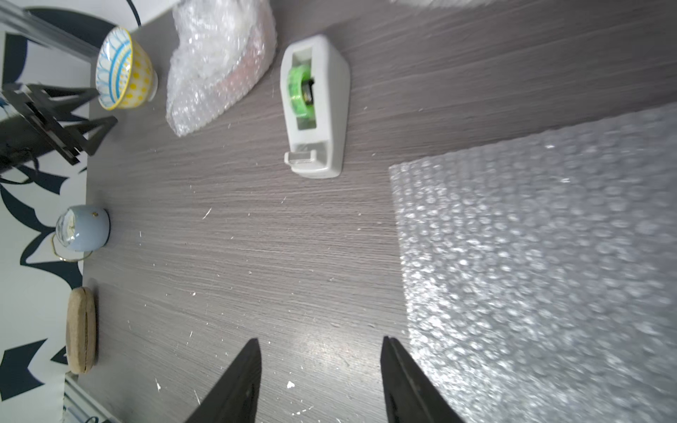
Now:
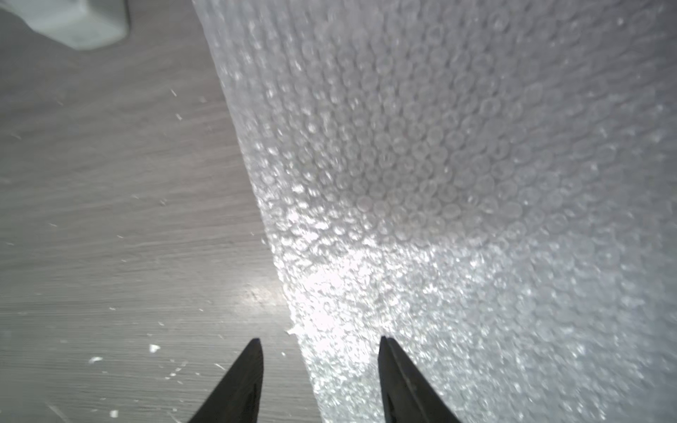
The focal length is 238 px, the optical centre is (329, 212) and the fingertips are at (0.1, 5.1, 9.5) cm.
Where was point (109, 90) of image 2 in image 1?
[316, 202]
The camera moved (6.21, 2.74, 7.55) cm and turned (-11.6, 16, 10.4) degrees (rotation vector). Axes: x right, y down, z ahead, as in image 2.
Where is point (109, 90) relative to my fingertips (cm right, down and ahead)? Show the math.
Same point in image 1: (316, 202)
Lens distortion: small
Corrected for the turn = (316, 202) rotated by (11.6, -16, -10.4) degrees = (239, 160)
Parallax in x = 239 - 109 = 130 px
Pixels from centre = 239 - 329 = -90 px
Depth = (focal length × move right - pixels from centre × move ahead) / parallax = (238 × 6.21 - (-90) × 7.55) / 130 = (1477.98 - (-679.5)) / 130 = 2157.48 / 130 = 16.6 cm
Right of the camera ≈ -15.4 cm
Down from the camera ≈ -8.0 cm
From the fingertips = (right, down, depth) - fingertips = (-15.4, -8.0, 16.6) - (0.1, 5.1, 9.5) = (-15.5, -13.1, 7.1) cm
If I closed now, would that point be between the fingertips? no
